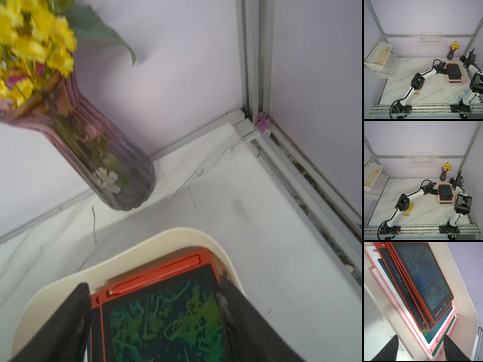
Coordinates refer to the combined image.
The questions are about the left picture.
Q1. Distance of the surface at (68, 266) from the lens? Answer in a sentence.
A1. Seen from the camera, the surface at (68, 266) lies at a depth of 0.32 m.

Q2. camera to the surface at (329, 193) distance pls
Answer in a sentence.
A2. The photo places the surface at (329, 193) at a depth of 0.31 m.

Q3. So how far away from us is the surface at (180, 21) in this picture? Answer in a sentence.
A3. The surface at (180, 21) has a depth from the camera of 0.24 m.

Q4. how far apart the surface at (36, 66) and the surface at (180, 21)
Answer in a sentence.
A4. The surface at (180, 21) lies at a distance from the surface at (36, 66) of about 0.18 m.

